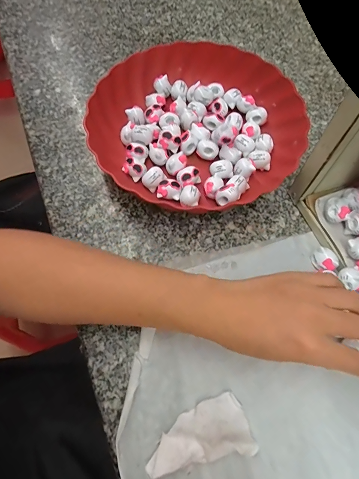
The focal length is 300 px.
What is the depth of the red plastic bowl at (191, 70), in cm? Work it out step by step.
Edges: (84, 127), (309, 127)
True span ≈ 27.4 cm
Span in the image = 309 − 84 = 225 px
Distance = focal length × true span / span in the image = 300 × 27.4 / 225 = 36.5 cm
